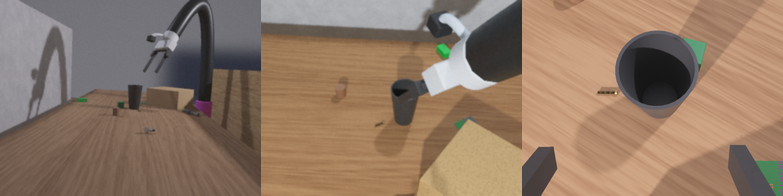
The range from the camera to the bolt at (608, 92) is 31.6 cm.
The distance separating the bolt at (608, 92) and the cup at (657, 72) is roughly 6.8 cm.
The depth of the spot at pixel (644, 54) is 24.5 cm.
The camera's distance to the cup at (657, 72) is greater than its distance to the spot at pixel (689, 93) by 8.6 cm.
For the spot at pixel (634, 63) versus the spot at pixel (718, 66), the deeper object is the spot at pixel (718, 66).
Of the spot at pixel (648, 40) and the spot at pixel (661, 63), the one nearer the lens is the spot at pixel (648, 40).
